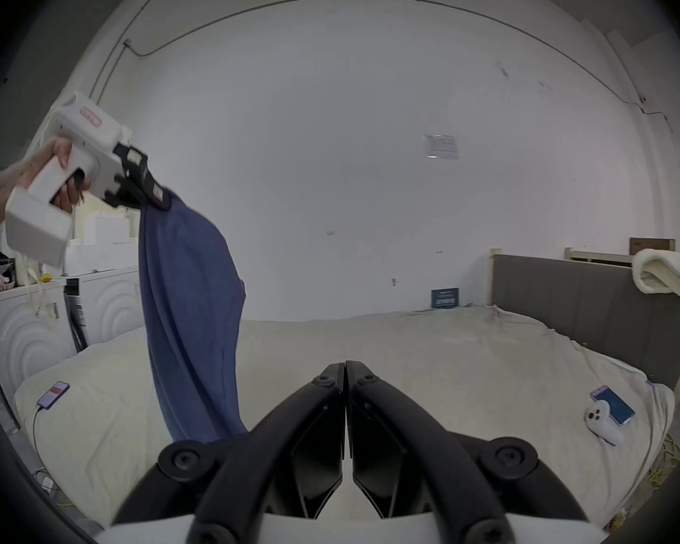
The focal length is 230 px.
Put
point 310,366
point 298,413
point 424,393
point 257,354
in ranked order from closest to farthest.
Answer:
point 298,413
point 424,393
point 310,366
point 257,354

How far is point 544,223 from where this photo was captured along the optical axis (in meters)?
1.148

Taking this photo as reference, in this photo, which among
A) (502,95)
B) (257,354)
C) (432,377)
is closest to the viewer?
(432,377)

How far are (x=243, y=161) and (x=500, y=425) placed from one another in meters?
1.602

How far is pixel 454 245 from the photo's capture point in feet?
3.934

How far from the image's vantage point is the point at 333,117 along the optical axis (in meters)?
1.144

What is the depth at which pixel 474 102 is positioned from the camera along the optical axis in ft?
3.537

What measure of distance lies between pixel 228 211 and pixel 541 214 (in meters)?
2.067

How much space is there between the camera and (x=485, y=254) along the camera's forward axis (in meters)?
1.195

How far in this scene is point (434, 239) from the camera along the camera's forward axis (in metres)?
1.202

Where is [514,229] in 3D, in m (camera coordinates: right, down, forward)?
(1.112, -0.264, 1.168)

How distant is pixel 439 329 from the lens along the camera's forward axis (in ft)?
2.944

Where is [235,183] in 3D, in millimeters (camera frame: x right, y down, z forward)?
(-632, -525, 1212)

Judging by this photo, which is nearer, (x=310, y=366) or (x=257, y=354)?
(x=310, y=366)

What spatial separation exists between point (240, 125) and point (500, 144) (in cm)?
169.4

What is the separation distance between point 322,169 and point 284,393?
109.7cm

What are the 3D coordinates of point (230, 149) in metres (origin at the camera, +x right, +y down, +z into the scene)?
(-0.692, -0.754, 1.189)

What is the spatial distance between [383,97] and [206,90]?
129.0 cm

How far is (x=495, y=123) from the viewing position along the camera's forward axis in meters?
1.087

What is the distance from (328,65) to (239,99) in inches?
24.79

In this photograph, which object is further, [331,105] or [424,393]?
[331,105]

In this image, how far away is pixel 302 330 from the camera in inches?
41.18

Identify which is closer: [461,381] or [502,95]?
[461,381]
